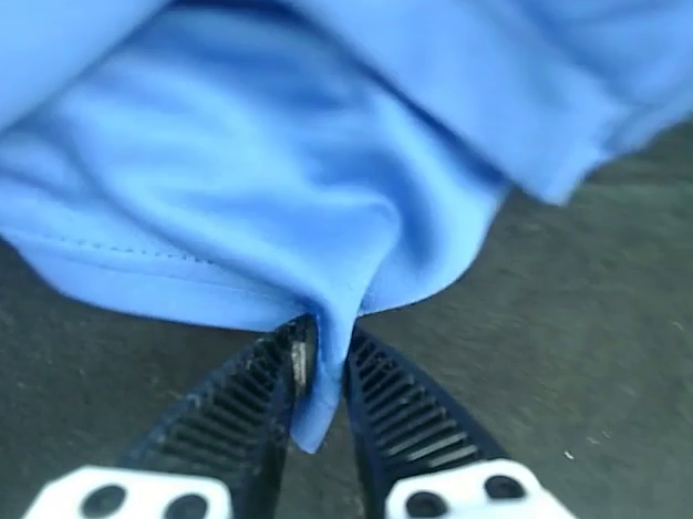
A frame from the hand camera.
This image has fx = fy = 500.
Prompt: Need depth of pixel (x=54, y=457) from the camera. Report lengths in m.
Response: Approximately 0.17 meters.

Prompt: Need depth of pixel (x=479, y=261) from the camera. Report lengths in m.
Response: Approximately 0.13 meters.

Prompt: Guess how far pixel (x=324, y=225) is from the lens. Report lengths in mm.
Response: Approximately 124 millimeters.

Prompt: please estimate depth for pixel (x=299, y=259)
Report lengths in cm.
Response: Approximately 12 centimeters.

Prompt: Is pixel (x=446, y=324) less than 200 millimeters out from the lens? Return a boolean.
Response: True

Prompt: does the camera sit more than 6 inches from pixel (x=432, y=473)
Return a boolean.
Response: False

